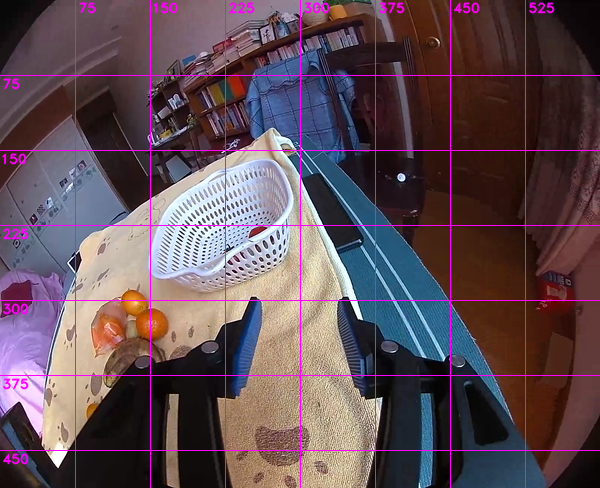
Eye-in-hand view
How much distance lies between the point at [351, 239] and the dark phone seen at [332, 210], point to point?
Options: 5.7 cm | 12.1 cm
5.7 cm

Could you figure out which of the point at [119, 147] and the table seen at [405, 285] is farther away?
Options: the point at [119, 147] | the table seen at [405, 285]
the point at [119, 147]

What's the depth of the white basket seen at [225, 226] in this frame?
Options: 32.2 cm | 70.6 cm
32.2 cm

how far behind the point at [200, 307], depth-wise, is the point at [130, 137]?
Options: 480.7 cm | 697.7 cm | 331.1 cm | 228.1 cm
331.1 cm

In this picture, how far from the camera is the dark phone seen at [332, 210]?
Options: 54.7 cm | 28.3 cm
28.3 cm

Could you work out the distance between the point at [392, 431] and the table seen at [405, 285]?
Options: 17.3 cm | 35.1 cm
17.3 cm

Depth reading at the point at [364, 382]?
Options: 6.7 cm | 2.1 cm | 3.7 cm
6.7 cm

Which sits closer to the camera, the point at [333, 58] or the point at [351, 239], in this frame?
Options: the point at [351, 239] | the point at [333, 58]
the point at [351, 239]

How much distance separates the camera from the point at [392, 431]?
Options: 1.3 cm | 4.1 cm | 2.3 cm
4.1 cm

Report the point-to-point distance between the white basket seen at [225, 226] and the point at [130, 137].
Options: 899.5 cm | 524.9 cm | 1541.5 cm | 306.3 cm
524.9 cm

